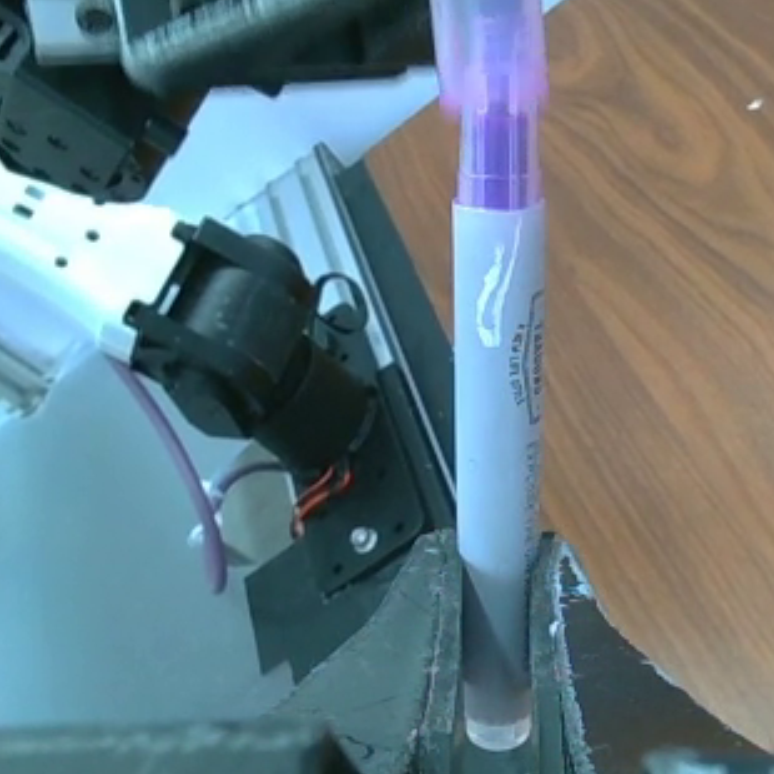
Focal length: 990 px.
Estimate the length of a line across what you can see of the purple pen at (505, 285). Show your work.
Actual size ≈ 1.0 cm
Edge pixels: (454, 288), (542, 283)
Size in the image = √((542 - 454)² + (288 - 283)²) = 88 px
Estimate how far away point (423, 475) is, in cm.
51.7
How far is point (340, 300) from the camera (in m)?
0.637
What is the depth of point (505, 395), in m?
0.121
